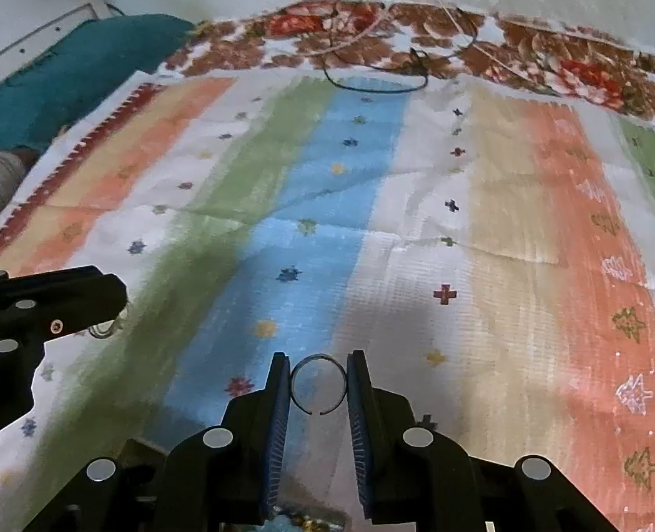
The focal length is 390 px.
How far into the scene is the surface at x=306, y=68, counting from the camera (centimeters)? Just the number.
68.4
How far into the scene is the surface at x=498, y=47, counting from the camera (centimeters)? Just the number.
64.9
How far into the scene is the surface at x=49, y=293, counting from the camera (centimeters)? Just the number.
10.7
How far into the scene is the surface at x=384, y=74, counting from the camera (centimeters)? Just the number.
63.8
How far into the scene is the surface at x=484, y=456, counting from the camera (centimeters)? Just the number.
22.4
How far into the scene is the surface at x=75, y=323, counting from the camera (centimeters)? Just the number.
10.9
